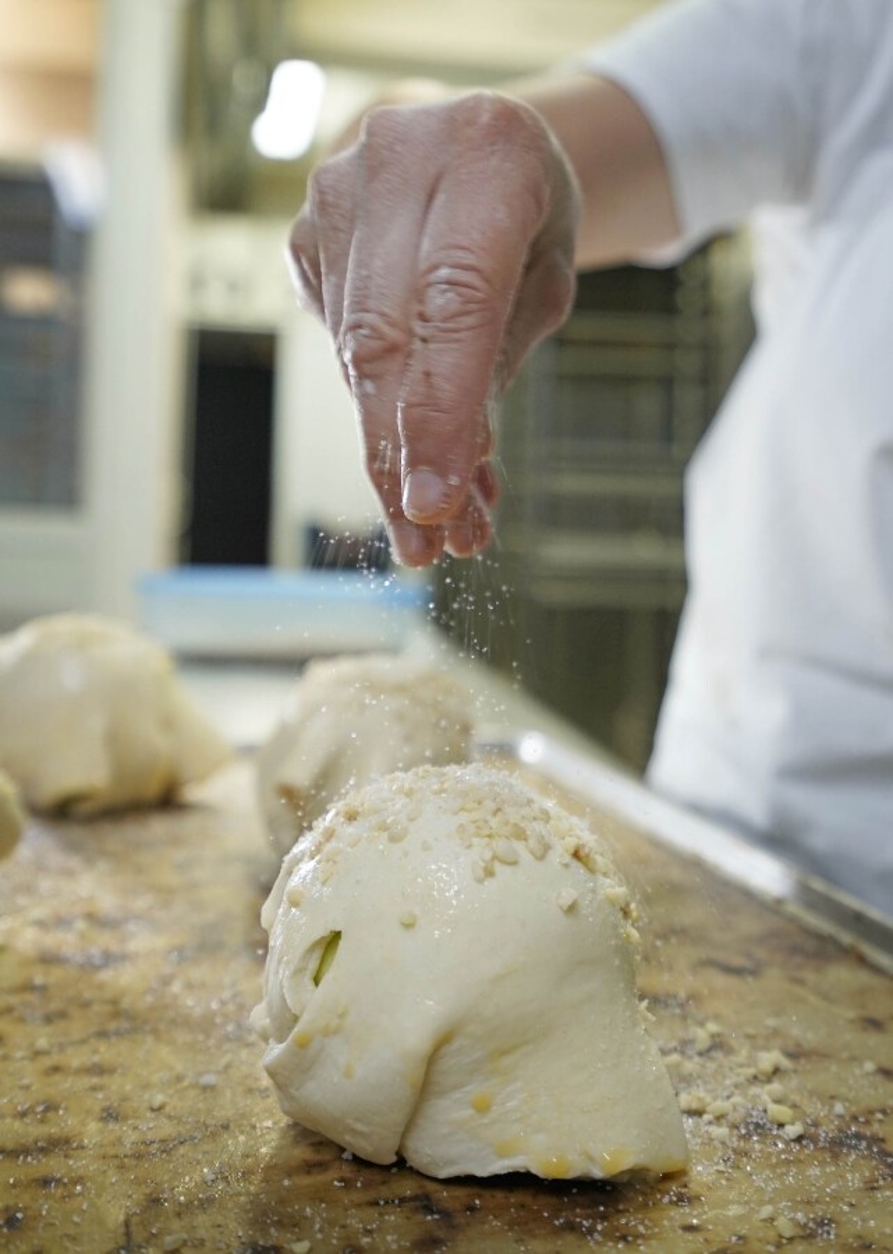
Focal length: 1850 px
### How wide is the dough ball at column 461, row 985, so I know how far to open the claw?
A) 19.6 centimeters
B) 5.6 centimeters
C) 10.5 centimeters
C) 10.5 centimeters

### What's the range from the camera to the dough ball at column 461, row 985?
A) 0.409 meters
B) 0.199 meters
A) 0.409 meters

